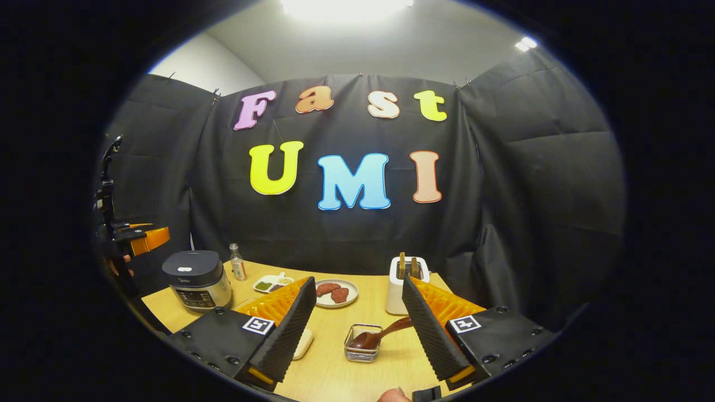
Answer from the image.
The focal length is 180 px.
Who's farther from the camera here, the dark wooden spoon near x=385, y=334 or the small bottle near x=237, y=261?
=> the small bottle
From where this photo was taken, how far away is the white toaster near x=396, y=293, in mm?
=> 453 mm
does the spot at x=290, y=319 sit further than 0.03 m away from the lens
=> yes
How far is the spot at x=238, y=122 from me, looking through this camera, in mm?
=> 862 mm
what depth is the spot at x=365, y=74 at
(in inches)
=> 34.6 in
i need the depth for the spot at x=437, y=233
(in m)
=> 0.868 m
